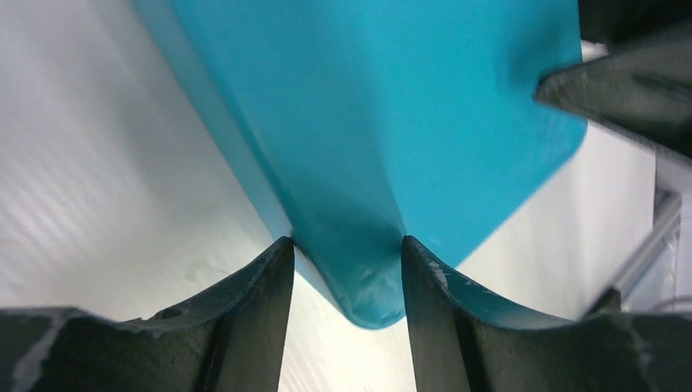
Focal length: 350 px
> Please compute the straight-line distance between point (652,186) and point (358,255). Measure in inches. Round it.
Around 20 in.
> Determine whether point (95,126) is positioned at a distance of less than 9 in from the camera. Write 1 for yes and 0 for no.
1
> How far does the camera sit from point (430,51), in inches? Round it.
Around 5 in.
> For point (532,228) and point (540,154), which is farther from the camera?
Point (532,228).
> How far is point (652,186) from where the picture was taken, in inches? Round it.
Around 18 in.
